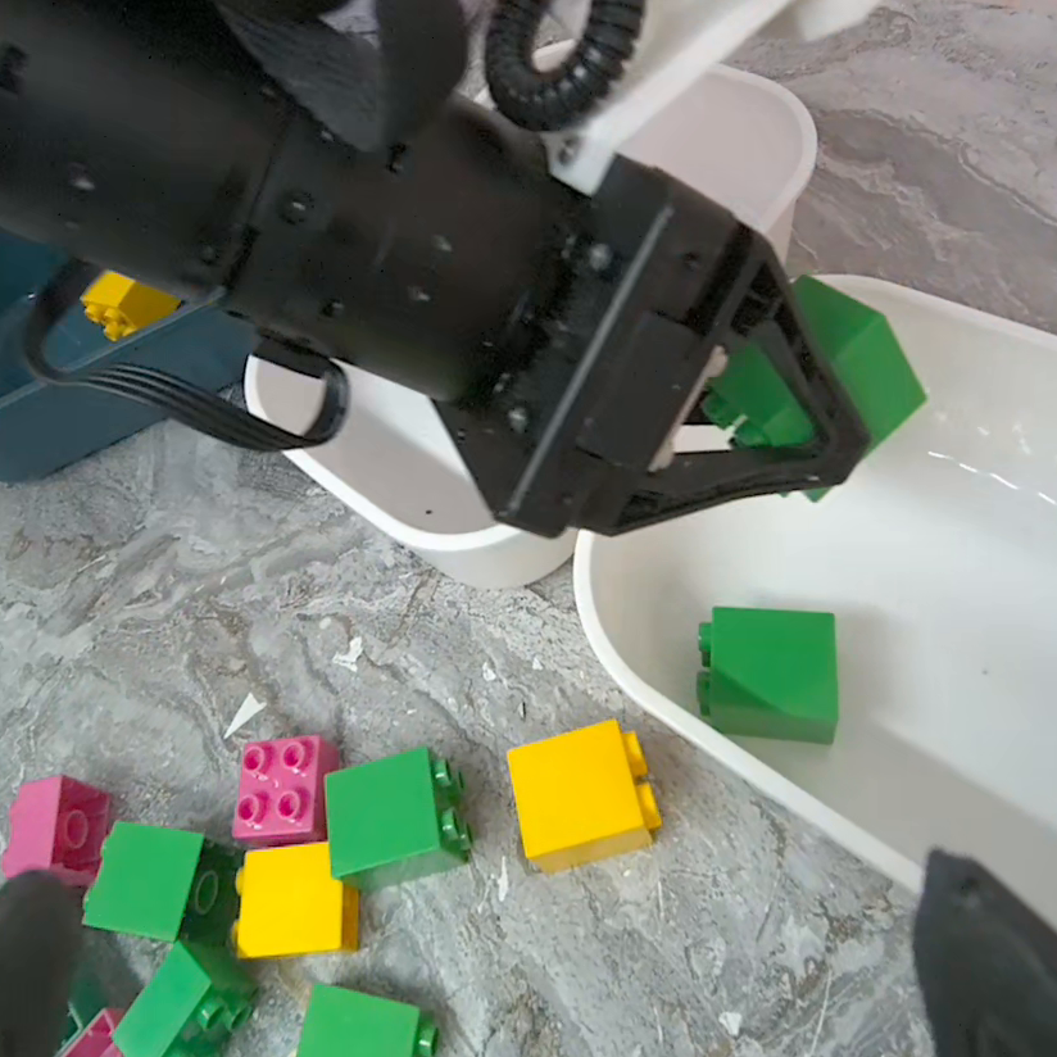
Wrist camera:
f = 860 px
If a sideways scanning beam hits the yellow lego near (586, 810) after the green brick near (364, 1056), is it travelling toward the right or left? right
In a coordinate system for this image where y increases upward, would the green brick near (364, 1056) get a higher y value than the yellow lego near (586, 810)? no
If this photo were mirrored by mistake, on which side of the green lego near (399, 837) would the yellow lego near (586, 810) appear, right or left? left
